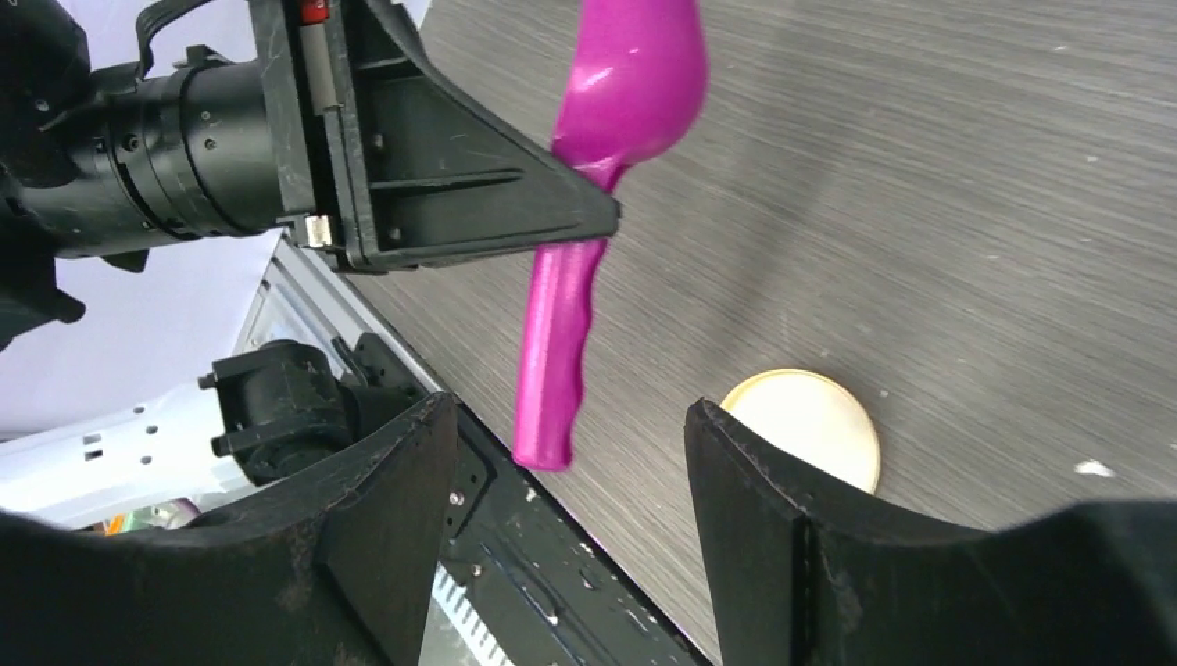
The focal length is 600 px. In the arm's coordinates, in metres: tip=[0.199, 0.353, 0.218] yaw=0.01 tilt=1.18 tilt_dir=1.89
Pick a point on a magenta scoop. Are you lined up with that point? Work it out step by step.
Magenta scoop: pixel (634, 93)
Where the gripper would land if lowered straight down: (807, 439)
Error right in the picture ≈ 0.004 m
Error up in the picture ≈ 0.103 m
Picture right, in the arm's axes = (cos(yaw), sin(yaw)) = (cos(0.01), sin(0.01)) = (1.000, 0.010)
Picture up, in the arm's axes = (-sin(yaw), cos(yaw)) = (-0.010, 1.000)
Move = error right × picture right + error up × picture up = 0.004 × (1.000, 0.010) + 0.103 × (-0.010, 1.000) = (0.003, 0.103) m
Goal = tip + move = (0.199, 0.353) + (0.003, 0.103) = (0.202, 0.456) m
Length of the move = √(0.003² + 0.103²) = 0.103 m
Lined up (within 0.02 m)? 0.103 ≥ 0.02, so no
